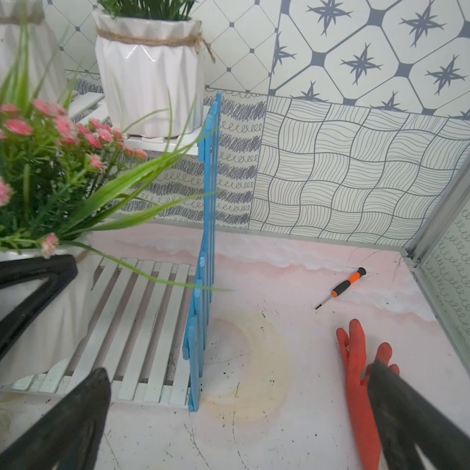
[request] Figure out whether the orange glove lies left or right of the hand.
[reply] Right
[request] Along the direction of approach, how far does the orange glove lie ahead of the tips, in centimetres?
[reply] 20.1 cm
